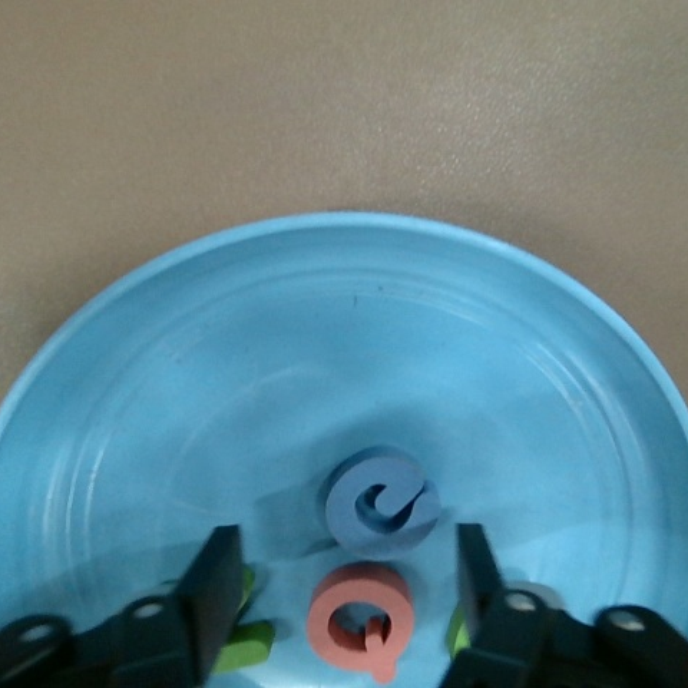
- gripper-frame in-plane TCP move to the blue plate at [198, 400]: 41 millimetres left; 45 millimetres up
